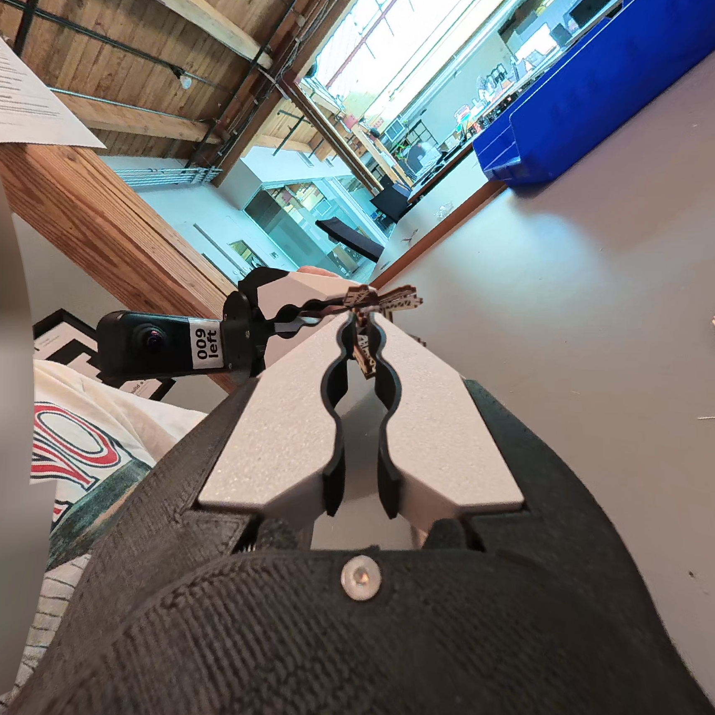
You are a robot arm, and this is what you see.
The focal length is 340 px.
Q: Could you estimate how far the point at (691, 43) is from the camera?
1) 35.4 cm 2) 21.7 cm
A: 1)
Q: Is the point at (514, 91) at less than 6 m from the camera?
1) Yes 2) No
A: 1)
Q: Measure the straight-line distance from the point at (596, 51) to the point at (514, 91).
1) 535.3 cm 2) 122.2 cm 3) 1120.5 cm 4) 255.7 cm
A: 1)
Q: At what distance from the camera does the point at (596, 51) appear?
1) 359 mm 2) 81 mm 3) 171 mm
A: 1)
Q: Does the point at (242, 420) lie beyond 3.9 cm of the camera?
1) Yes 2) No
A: 1)
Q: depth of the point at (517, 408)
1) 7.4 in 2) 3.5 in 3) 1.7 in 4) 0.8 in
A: 1)
